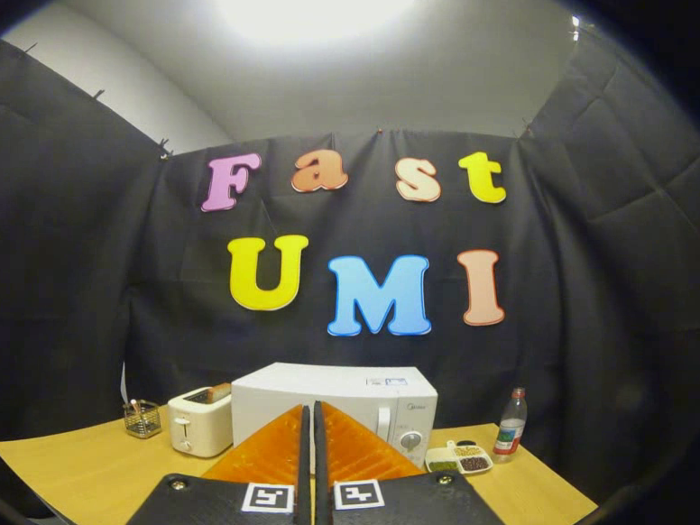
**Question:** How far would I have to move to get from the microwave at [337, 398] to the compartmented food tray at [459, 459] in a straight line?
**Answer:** about 35.5cm

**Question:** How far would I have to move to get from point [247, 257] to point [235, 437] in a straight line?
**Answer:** about 73.2cm

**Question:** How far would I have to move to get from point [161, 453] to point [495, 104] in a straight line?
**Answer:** about 328.2cm

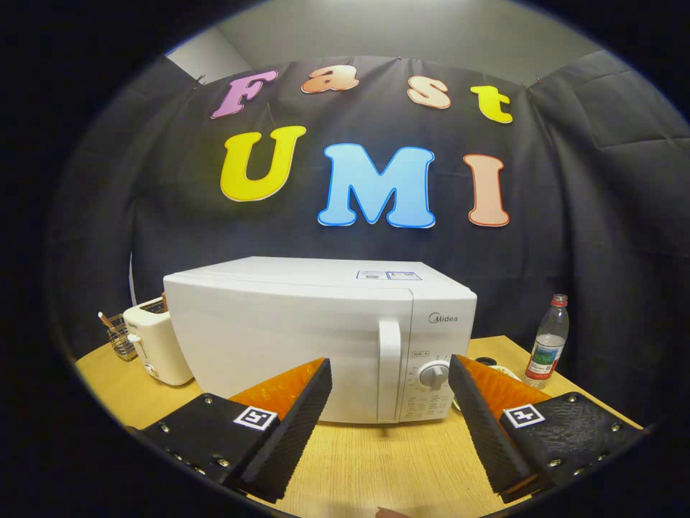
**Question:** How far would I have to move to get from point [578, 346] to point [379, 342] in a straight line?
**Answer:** about 70.6cm

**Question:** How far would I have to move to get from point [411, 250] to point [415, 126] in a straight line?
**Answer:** about 49.0cm

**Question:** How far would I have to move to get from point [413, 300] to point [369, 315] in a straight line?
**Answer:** about 4.5cm

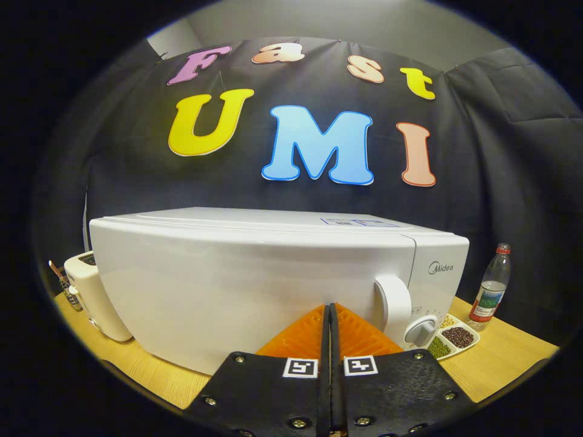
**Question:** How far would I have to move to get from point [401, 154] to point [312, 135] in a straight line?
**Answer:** about 31.2cm

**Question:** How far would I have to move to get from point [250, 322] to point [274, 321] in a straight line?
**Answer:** about 1.9cm

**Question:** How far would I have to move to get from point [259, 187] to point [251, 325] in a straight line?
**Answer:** about 47.9cm

